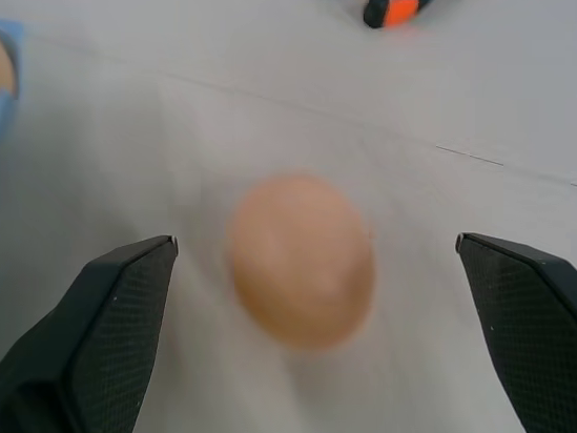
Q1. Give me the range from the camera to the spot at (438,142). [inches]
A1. 6.4

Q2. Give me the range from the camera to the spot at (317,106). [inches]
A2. 6.3

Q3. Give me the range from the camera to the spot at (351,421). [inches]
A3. 4.2

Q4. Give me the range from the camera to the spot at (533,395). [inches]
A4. 2.8

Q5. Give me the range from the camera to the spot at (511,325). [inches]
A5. 3.1

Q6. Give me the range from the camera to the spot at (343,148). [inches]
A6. 5.9

